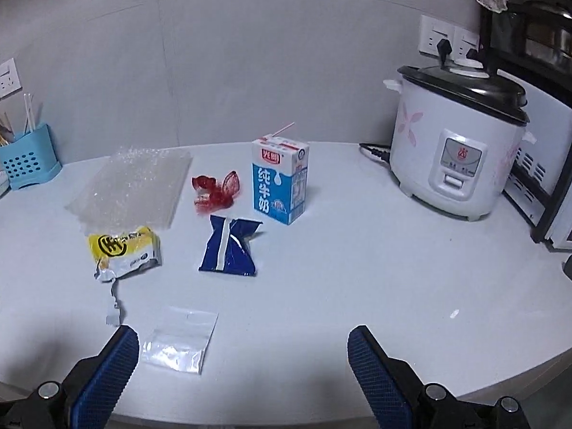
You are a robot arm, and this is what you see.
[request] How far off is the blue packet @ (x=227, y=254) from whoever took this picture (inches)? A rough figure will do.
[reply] 14 inches or so.
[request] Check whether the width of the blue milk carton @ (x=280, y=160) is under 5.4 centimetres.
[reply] No.
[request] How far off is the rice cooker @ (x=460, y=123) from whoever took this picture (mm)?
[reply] It's 293 millimetres away.
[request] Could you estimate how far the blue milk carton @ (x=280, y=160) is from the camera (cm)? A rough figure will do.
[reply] Looks like 35 centimetres.
